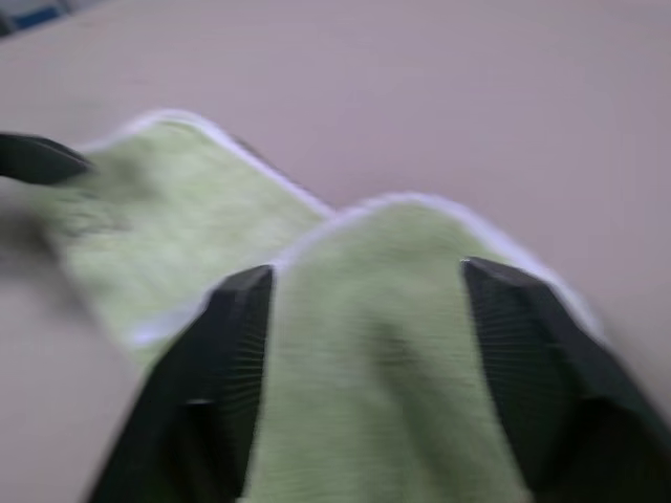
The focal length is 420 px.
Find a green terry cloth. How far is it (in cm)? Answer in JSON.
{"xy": [178, 210], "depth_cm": 25.3}
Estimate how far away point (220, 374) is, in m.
0.063
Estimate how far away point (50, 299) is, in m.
0.224
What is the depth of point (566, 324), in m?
0.069
